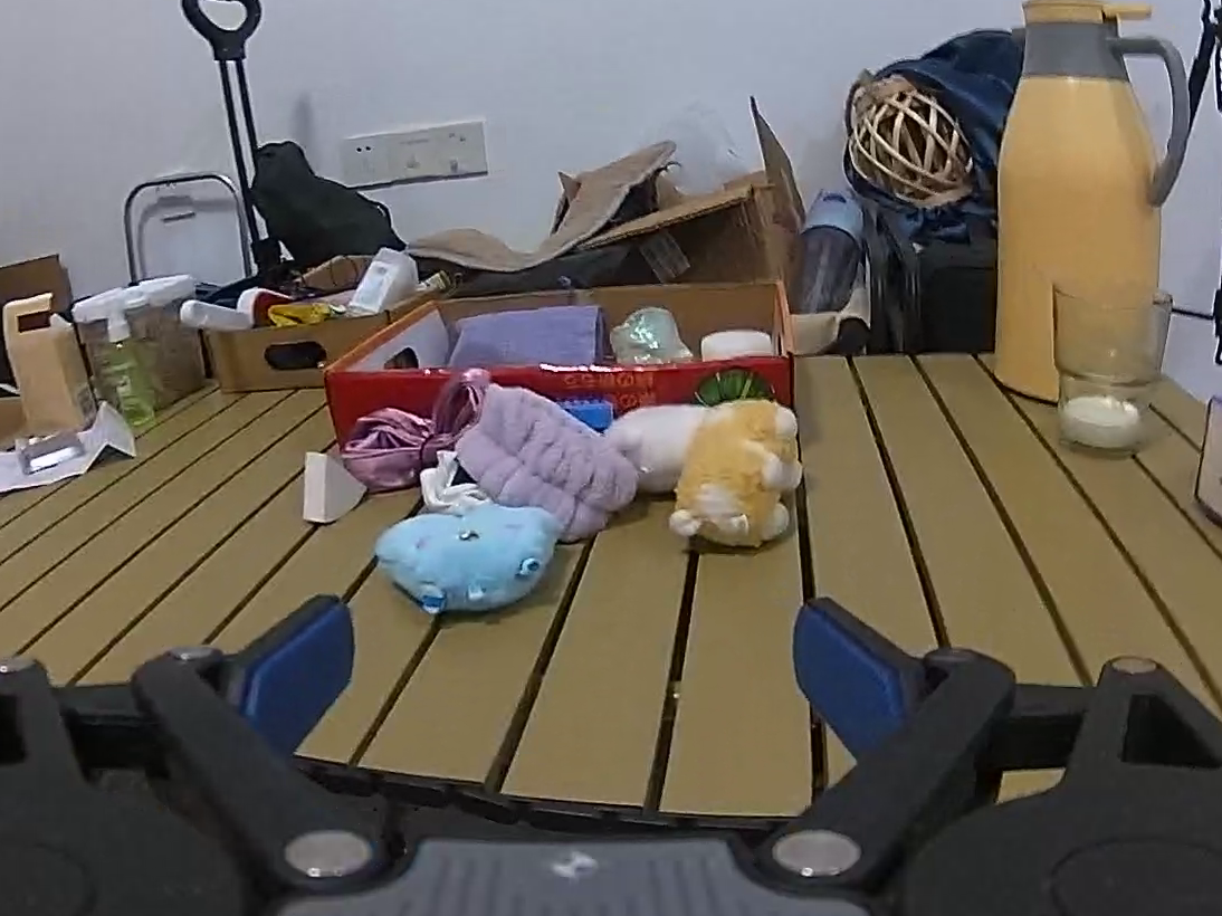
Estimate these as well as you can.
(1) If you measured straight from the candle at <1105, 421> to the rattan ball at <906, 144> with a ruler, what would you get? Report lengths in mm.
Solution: Roughly 659 millimetres.
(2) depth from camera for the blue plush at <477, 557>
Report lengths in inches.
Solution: I'd estimate 15.0 inches.
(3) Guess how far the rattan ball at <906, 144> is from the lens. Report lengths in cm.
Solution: 99.7 centimetres or so.
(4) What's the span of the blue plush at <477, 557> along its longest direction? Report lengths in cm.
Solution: It's 8.2 centimetres long.
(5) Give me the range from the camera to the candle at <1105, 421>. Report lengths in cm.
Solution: Roughly 45.4 centimetres from the viewpoint.
